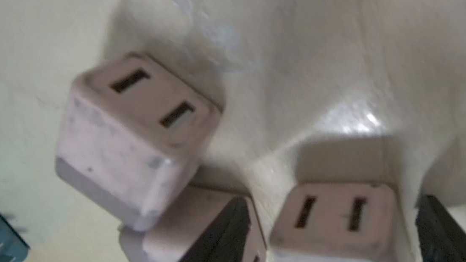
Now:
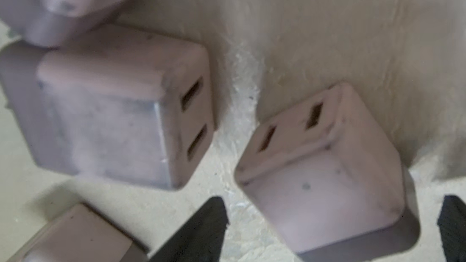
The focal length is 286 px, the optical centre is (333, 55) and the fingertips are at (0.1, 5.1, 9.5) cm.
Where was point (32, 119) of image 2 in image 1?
out of view
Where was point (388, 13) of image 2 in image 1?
[378, 157]
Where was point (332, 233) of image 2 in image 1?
out of view
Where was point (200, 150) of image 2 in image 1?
out of view
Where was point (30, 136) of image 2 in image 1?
out of view
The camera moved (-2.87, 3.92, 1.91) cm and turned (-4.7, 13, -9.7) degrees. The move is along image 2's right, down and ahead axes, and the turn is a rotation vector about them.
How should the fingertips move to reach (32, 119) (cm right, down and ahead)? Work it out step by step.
Same point in image 1: out of view, so can't triangulate
Estimated depth ≈ 7.8 cm
Right of the camera ≈ -8.3 cm
Down from the camera ≈ 1.6 cm
Offset = (right, down, depth) - fingertips = (-8.3, 1.6, 7.8) - (0.1, 5.1, 9.5) = (-8.4, -3.5, -1.7) cm
If I closed now, would that point be between the fingertips? no
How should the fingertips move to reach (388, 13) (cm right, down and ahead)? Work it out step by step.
Same point in image 1: (378, 157)
Lens distortion: small, but non-square pixels can throw off triangulation
Estimated depth ≈ 8.2 cm
Right of the camera = (x - centre x) * depth / focal length = (388 - 333) * 8.2 / 286 = 1.6 cm
Down from the camera = (y - centre y) * depth / focal length = (13 - 55) * 8.2 / 286 = -1.2 cm
Offset = (right, down, depth) - fingertips = (1.6, -1.2, 8.2) - (0.1, 5.1, 9.5) = (1.5, -6.3, -1.3) cm
If I closed now, would that point be between the fingertips? no
